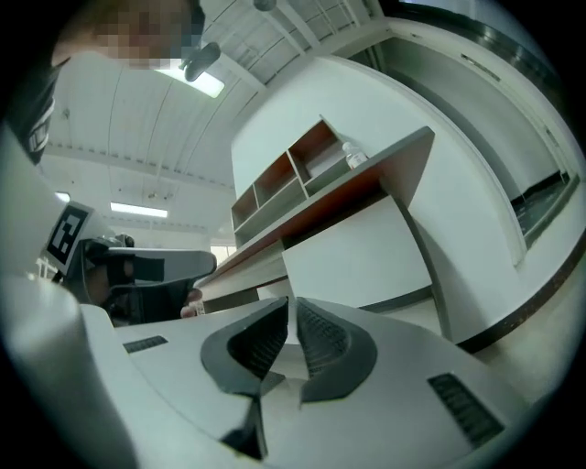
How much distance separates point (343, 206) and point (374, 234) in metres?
0.078

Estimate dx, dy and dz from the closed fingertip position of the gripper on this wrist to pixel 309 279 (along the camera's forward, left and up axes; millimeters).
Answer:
(105, -33, -22)

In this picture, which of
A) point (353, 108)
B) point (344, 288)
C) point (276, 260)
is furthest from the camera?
point (353, 108)

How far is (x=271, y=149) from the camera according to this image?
0.956m

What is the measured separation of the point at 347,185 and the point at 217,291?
0.523 m

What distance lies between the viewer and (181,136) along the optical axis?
144.6 cm

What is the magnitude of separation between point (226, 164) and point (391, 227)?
2.785 meters

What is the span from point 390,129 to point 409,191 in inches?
19.16

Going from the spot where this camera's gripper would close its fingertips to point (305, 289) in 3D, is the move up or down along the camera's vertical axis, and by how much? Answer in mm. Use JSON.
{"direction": "down", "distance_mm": 39}

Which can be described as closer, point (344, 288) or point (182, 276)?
point (182, 276)

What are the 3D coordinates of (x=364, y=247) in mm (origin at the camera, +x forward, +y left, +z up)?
(167, -93, -20)

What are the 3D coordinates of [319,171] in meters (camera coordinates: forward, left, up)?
(0.693, -0.137, 0.322)

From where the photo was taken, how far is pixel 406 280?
130 millimetres

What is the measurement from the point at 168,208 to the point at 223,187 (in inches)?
57.24

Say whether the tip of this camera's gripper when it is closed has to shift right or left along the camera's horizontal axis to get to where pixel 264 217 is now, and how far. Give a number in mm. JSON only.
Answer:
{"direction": "left", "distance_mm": 174}

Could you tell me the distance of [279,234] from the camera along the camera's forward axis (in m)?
0.257

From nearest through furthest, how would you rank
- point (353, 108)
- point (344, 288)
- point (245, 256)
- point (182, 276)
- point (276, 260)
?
point (182, 276) → point (344, 288) → point (276, 260) → point (245, 256) → point (353, 108)

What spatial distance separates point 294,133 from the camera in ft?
2.716

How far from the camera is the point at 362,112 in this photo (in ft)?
1.807

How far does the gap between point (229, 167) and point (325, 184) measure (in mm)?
2408

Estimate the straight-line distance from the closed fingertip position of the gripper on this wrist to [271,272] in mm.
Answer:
180

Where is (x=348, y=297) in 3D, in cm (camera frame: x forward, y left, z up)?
(17.1, -7.5, -8.8)

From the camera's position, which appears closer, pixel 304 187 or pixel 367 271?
pixel 367 271

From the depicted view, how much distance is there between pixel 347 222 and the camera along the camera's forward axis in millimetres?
185

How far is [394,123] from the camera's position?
0.457m

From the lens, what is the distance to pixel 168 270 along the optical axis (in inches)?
3.48

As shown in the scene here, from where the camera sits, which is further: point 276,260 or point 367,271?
point 276,260
